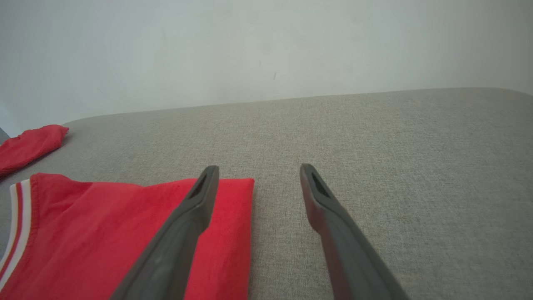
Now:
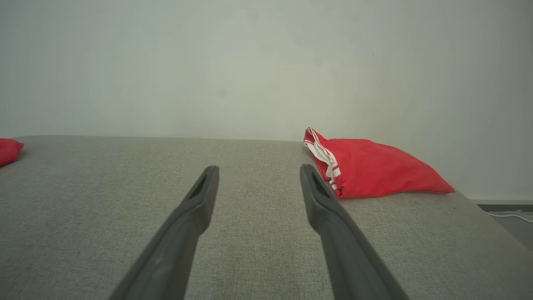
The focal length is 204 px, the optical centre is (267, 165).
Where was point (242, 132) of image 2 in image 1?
[289, 91]
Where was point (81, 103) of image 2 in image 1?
[122, 79]
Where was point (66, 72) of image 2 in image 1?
[102, 48]
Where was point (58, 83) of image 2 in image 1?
[98, 61]
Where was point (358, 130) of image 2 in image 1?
[451, 70]
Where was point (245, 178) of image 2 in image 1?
[296, 151]
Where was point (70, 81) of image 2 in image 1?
[108, 57]
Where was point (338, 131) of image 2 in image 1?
[421, 74]
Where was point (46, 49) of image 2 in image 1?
[79, 27]
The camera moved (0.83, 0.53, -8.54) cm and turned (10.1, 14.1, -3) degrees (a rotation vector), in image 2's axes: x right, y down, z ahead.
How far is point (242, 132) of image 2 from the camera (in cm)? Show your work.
In image 1: (289, 91)
Lens distortion: small
Without the rotation = (289, 91) rotated by (-10.1, -14.1, 3) degrees = (241, 130)
Shift in y = 130 − 132 = -2 px, too small to triangulate
Depth ≈ 62.1 cm
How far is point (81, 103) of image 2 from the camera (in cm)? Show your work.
In image 1: (122, 79)
Lens distortion: too large to triangulate
Depth ≈ 59.0 cm
